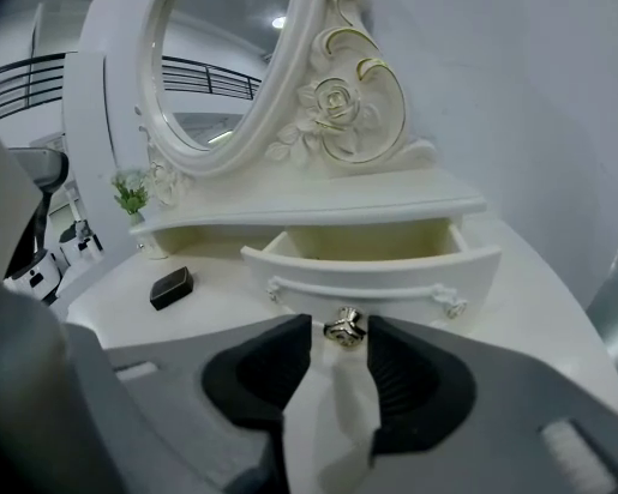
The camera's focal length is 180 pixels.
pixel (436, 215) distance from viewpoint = 10 centimetres
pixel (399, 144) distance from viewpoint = 19 centimetres
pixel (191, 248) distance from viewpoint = 42 centimetres
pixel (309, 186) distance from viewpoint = 26 centimetres
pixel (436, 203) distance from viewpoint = 10 centimetres
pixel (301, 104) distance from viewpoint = 22 centimetres
